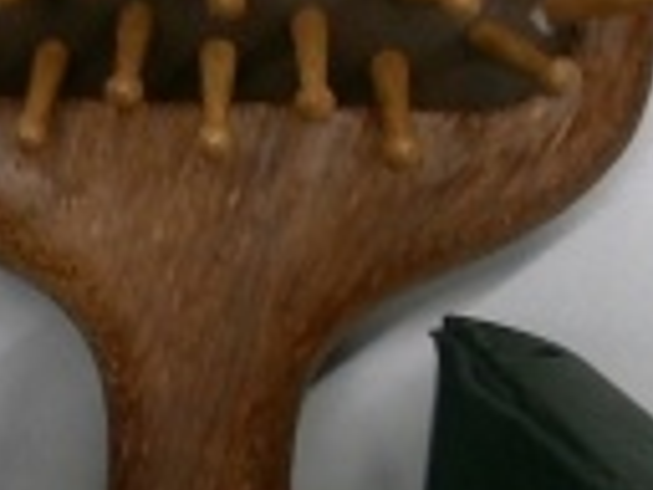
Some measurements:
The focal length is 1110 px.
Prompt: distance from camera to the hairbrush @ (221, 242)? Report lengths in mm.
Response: about 92 millimetres

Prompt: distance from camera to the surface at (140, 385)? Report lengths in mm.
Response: about 88 millimetres

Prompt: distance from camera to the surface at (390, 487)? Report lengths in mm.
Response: about 115 millimetres

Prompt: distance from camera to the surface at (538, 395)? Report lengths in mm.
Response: about 83 millimetres

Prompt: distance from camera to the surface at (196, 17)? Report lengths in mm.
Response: about 92 millimetres

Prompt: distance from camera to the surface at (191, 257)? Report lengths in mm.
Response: about 91 millimetres

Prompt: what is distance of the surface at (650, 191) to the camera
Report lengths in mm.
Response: about 125 millimetres

